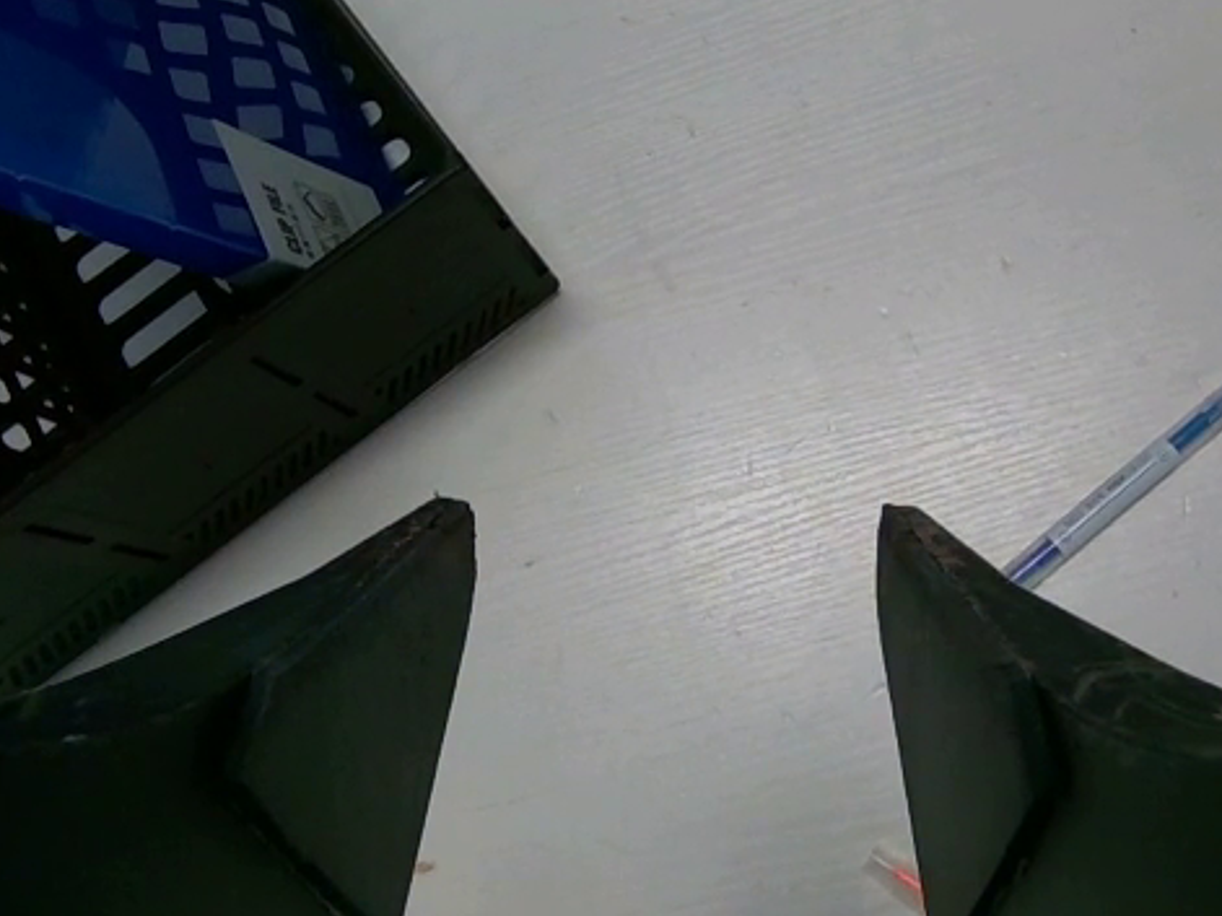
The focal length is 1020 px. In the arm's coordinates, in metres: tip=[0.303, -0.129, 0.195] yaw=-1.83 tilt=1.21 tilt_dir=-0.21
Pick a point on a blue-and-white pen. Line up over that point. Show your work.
Blue-and-white pen: pixel (1137, 478)
Going straight down, the gripper lands at: (777, 649)
Offset right in the image ≈ 0.116 m
Offset up in the image ≈ 0.051 m
Image right, in the arm's axes = (cos(yaw), sin(yaw)) = (cos(-1.83), sin(-1.83)) = (-0.256, -0.967)
Image up, in the arm's axes = (-sin(yaw), cos(yaw)) = (0.967, -0.256)
Move = offset right · image right + offset up · image up = 0.116 · (-0.256, -0.967) + 0.051 · (0.967, -0.256) = (0.020, -0.125) m
New position = tip + move = (0.303, -0.129) + (0.020, -0.125) = (0.323, -0.254) m
Distance to move = √(0.020² + (-0.125)²) = 0.127 m
Lined up to begin with (within 0.02 m)? 0.127 ≥ 0.02, so no
